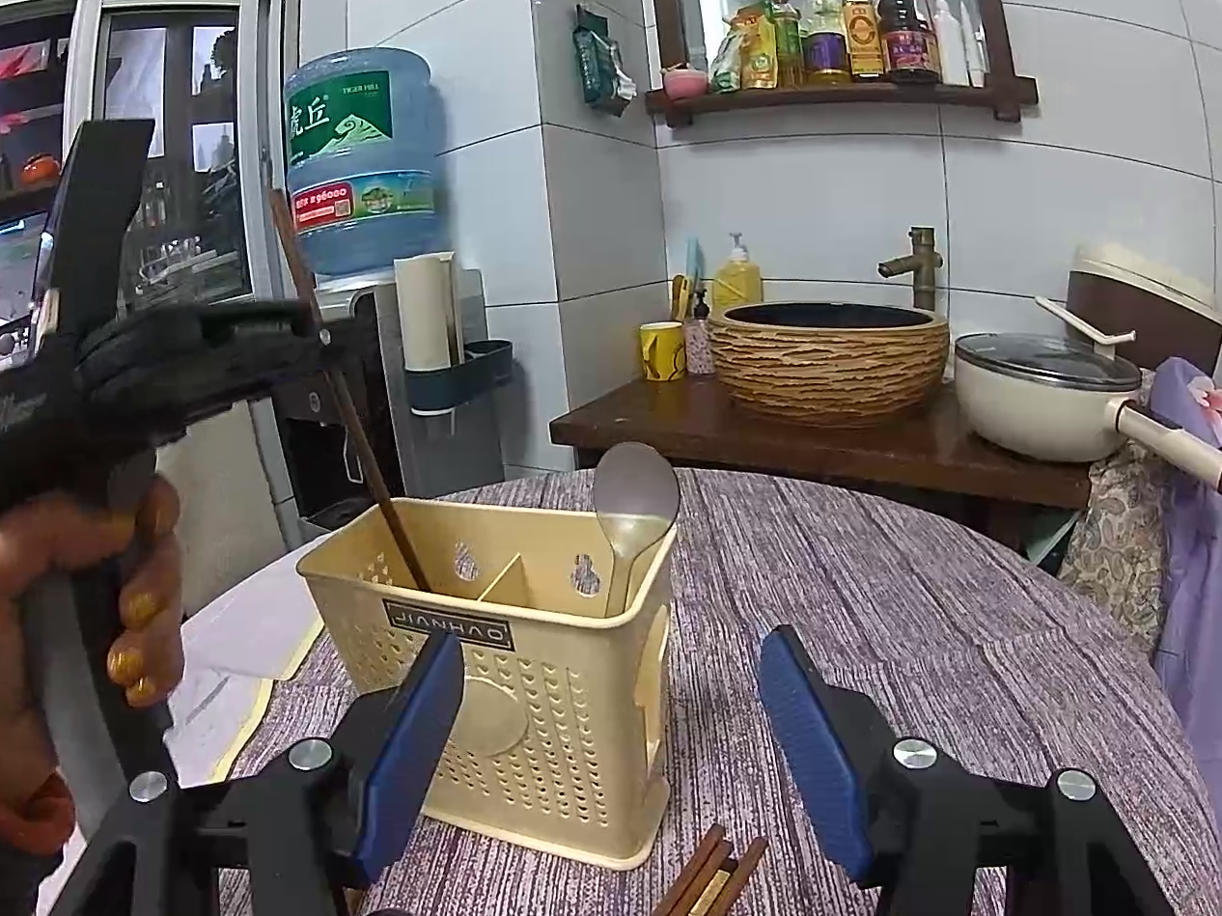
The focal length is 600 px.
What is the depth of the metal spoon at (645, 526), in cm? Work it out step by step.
Physical size ~ 2.7 cm
Edge pixels: (603, 531), (673, 523)
Size in the image = sqrt((673 - 603)**2 + (531 - 523)**2) = 70 px
Depth = focal length * physical size / size in the image = 600 * 2.7 / 70 = 23.1 cm
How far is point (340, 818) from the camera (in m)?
0.07
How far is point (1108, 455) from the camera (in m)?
0.54
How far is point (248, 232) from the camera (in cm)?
88.7
